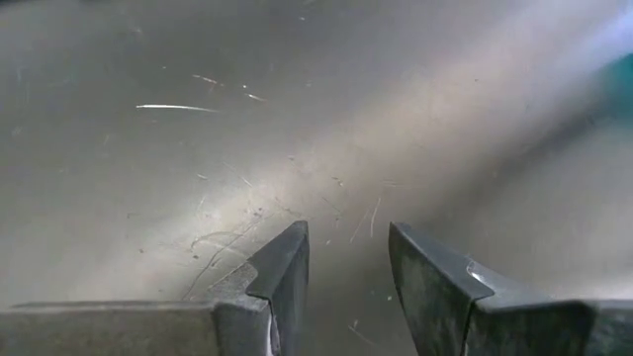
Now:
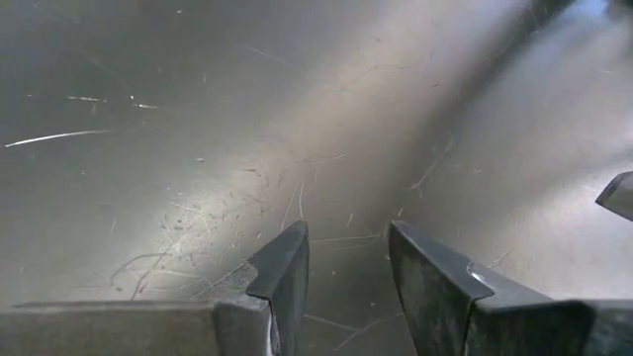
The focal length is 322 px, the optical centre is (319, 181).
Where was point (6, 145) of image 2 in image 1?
[136, 106]
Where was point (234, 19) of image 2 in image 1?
[347, 33]
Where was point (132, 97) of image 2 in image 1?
[244, 86]
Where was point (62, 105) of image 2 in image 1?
[186, 81]
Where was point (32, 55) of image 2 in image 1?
[173, 34]
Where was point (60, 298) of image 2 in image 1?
[148, 251]
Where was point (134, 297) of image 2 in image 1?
[206, 269]
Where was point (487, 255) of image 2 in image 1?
hidden
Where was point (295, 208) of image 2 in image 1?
[367, 224]
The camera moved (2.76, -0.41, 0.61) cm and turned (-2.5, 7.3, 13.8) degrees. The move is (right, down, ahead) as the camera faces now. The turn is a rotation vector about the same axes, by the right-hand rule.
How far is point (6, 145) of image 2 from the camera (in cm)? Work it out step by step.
Same point in image 1: (136, 106)
Lens distortion: small
Without the rotation = (136, 106) rotated by (2.5, -7.3, -13.8) degrees = (59, 140)
Parallax in x = 59 - 6 = 53 px
Pixels from centre = 59 - 319 = -260 px
Depth = (focal length * move right - pixels from centre * move ahead) / parallax = (322 * 2.76 - (-260) * 0.61) / 53 = (888.72 - (-158.6)) / 53 = 1047.32 / 53 = 19.8 cm
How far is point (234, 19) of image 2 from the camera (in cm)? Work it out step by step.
Same point in image 1: (347, 33)
Lens distortion: small
Without the rotation = (347, 33) rotated by (2.5, -7.3, -13.8) degrees = (268, 18)
Parallax in x = 268 - 234 = 34 px
Pixels from centre = 268 - 319 = -51 px
Depth = (focal length * move right - pixels from centre * move ahead) / parallax = (322 * 2.76 - (-51) * 0.61) / 34 = (888.72 - (-31.11)) / 34 = 919.83 / 34 = 27.1 cm
